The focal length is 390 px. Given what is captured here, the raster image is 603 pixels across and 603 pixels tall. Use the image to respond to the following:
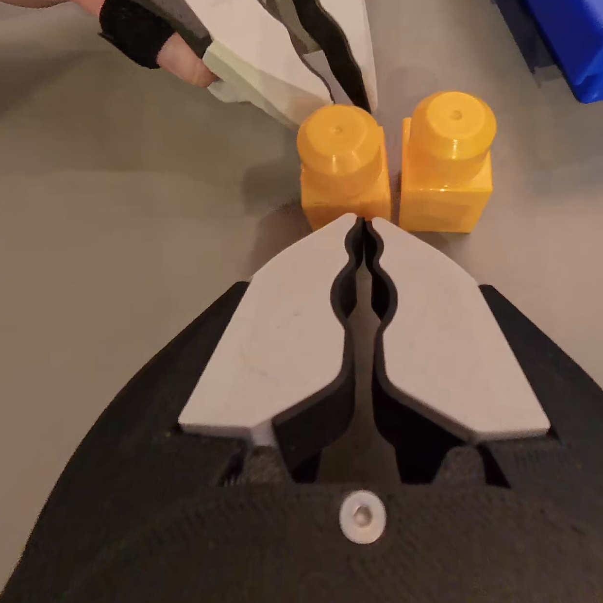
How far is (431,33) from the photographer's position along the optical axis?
18.2 cm

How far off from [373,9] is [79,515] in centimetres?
24.0

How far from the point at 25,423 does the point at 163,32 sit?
156 millimetres

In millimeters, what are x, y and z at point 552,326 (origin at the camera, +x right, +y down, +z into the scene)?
(99, 10, 143)

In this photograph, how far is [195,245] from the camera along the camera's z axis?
183 mm

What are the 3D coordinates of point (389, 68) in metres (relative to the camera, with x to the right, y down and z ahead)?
(0.046, -0.121, 0.182)

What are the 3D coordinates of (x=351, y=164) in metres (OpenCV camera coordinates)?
(0.016, -0.043, 0.115)

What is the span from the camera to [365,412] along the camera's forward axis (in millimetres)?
153

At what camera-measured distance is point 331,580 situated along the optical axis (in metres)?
0.050

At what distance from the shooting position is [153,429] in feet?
0.239

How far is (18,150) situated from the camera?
21.4cm

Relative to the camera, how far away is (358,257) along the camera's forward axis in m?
0.121

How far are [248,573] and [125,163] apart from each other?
0.195m

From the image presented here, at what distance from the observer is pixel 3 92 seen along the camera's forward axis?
226mm

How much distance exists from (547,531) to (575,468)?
0.046 ft

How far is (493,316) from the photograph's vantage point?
8.2cm
